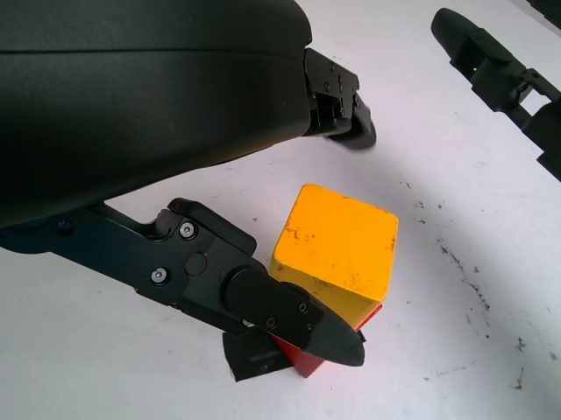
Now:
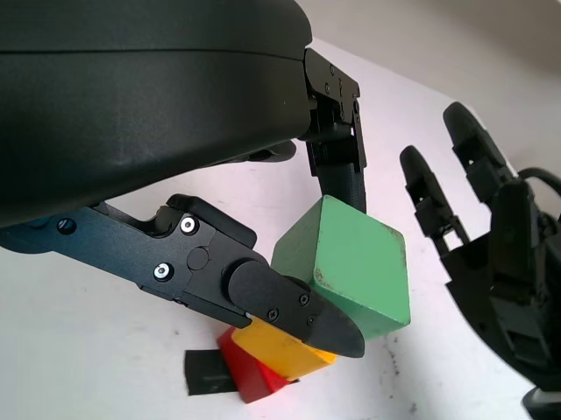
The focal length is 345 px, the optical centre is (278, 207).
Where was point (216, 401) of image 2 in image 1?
[270, 381]
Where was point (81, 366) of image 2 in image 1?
[107, 372]
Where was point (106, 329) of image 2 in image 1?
[127, 327]
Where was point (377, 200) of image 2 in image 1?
[412, 122]
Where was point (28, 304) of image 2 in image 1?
[38, 319]
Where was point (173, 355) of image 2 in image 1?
[210, 340]
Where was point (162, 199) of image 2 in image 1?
hidden
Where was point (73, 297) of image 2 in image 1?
[85, 301]
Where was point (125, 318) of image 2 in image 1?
[146, 311]
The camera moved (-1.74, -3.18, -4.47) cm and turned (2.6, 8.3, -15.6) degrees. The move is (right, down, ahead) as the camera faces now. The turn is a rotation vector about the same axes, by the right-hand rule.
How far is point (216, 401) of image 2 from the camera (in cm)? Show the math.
Same point in image 1: (270, 381)
Lens distortion: small
With the camera's turn undone = (270, 381) rotated by (-2.6, -8.3, 15.6) degrees = (168, 389)
Shift in x = 168 - 216 = -48 px
Pixels from centre = 168 - 278 = -110 px
Depth = (focal length * move right - pixels from centre * move ahead) / shift = (345 * (-1.74) - (-110) * (-4.47)) / (-48) = (-600.3 - 491.7) / (-48) = -1092 / (-48) = 22.8 cm
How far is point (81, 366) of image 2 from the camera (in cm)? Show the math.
Same point in image 1: (107, 372)
Lens distortion: small
With the camera's turn undone = (107, 372) rotated by (-2.6, -8.3, 15.6) degrees = (-12, 343)
Shift in x = -12 - 81 = -93 px
Pixels from centre = -12 - 278 = -290 px
Depth = (focal length * move right - pixels from centre * move ahead) / shift = (345 * (-1.74) - (-290) * (-4.47)) / (-93) = (-600.3 - 1296.3) / (-93) = -1896.6 / (-93) = 20.4 cm
